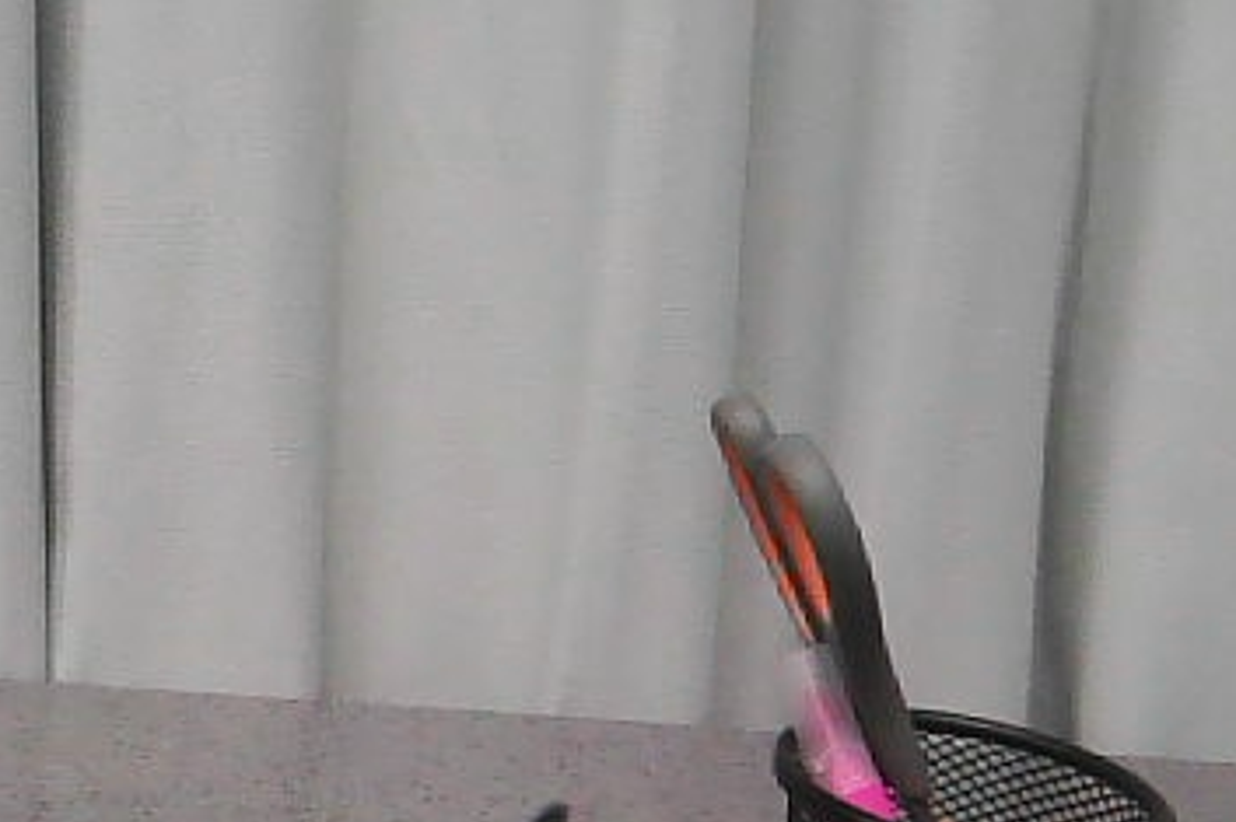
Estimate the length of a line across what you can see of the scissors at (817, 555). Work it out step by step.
True span ≈ 10.5 cm
Opposite edges: (742, 397), (930, 795)
Apparent span = √((930 - 742)² + (795 - 397)²) = 440 px
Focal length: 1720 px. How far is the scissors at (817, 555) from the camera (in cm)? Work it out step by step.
Distance from the camera = focal length × true span / apparent span = 1720 × 10.5 / 440 = 41.0 cm
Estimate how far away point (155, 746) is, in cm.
61.9
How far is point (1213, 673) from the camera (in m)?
0.716
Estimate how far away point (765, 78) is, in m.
0.675
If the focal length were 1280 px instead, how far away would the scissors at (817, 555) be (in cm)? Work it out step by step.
Distance from the camera = focal length × true span / apparent span = 1280 × 10.5 / 440 = 30.5 cm
